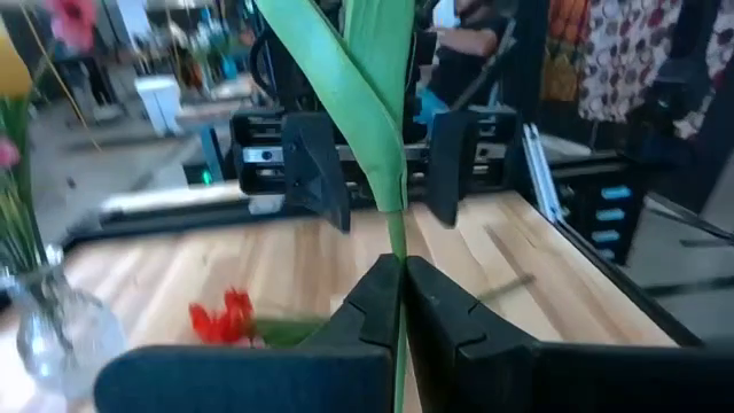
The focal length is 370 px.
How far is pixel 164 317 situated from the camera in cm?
42.5

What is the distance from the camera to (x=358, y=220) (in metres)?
0.58

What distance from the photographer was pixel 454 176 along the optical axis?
0.643ft

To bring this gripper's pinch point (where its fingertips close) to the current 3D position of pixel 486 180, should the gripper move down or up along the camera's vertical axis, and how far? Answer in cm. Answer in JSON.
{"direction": "up", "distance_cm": 4.0}

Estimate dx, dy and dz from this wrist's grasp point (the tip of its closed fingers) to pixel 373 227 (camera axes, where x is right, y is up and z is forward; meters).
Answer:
(-0.005, -0.007, 0.450)

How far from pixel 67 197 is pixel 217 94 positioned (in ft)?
7.53

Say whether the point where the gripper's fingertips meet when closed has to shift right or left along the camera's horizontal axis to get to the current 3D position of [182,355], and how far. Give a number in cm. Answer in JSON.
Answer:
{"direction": "left", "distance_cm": 2.8}

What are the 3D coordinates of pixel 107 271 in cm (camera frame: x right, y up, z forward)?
(-36.9, -8.6, 51.8)

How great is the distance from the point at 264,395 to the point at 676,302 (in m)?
2.02

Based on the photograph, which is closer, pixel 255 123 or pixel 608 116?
pixel 255 123

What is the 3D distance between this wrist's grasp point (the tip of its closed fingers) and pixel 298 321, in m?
0.31

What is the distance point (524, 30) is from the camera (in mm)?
508

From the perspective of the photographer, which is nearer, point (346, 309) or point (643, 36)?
point (346, 309)

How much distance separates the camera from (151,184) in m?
3.17

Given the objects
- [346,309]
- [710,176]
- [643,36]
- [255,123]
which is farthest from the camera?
[643,36]

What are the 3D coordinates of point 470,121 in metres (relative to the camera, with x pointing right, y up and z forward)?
(0.060, 0.053, 0.220)

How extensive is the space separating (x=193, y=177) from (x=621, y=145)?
1.92 m

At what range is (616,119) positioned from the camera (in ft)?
8.37

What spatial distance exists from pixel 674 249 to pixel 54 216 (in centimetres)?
403.1

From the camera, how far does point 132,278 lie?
0.50 meters

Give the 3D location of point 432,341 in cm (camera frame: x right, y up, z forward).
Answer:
(1.3, -2.7, 7.5)

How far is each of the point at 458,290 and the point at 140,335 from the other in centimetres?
43.6

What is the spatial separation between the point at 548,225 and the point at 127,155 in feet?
14.68

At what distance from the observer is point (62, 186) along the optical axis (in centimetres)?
328.5

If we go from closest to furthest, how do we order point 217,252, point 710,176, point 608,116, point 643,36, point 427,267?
point 427,267 < point 217,252 < point 710,176 < point 643,36 < point 608,116

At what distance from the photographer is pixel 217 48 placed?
2.25 metres

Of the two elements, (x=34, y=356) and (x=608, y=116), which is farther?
(x=608, y=116)
